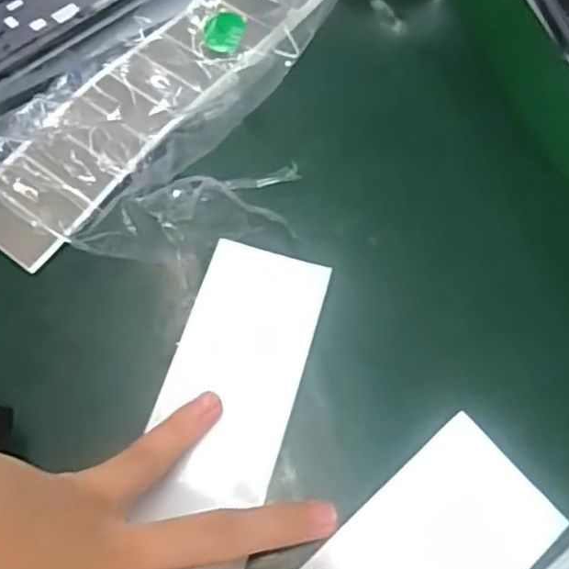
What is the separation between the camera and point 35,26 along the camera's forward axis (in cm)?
35.4

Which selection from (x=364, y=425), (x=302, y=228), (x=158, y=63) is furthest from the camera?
(x=158, y=63)

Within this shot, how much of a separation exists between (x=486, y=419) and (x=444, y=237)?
0.087 meters

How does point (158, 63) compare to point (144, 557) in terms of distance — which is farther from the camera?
point (158, 63)

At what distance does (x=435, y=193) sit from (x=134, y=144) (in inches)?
6.08

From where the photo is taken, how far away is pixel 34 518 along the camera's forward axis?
214mm

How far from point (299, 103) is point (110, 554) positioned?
23.9cm

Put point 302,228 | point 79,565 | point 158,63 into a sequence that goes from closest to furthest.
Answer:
point 79,565, point 302,228, point 158,63

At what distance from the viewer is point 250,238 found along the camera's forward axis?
0.305 metres

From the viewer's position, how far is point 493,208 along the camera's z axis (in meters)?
0.320

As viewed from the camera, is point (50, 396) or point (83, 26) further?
point (83, 26)

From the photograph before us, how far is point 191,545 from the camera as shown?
23.4 cm

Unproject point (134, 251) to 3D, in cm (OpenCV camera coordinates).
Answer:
(-6.9, -1.7, 30.1)

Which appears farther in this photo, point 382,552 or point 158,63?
point 158,63

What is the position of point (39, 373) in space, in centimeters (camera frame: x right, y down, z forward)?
(-10.2, 3.5, 28.1)

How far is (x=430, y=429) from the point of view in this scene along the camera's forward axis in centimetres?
27.8

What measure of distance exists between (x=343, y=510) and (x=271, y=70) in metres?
0.212

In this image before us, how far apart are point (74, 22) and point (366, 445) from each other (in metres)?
0.269

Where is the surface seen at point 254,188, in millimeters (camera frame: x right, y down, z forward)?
(-14, -48, 313)

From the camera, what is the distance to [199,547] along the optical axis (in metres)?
0.235

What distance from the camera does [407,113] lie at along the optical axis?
1.099ft

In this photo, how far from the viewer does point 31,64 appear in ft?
1.110

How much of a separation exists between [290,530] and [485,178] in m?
0.190
